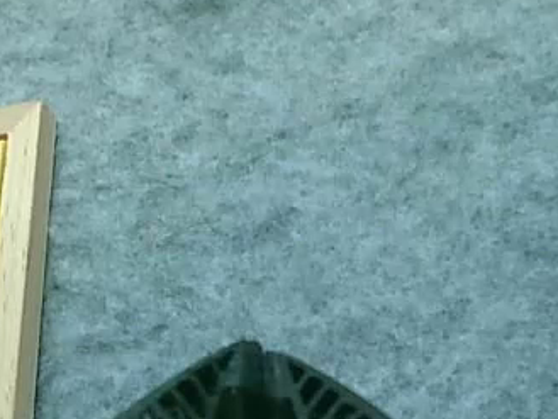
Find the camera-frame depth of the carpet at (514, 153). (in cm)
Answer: The depth is 17.7 centimetres.
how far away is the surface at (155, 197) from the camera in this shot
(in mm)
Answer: The depth is 198 millimetres.
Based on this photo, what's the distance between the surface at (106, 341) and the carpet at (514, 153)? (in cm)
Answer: That's roughly 10.6 centimetres.
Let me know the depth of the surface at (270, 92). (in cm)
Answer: Somewhere near 20.4 centimetres.
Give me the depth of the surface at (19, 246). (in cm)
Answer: 19.1 centimetres.
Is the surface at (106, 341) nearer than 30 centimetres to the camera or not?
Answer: Yes
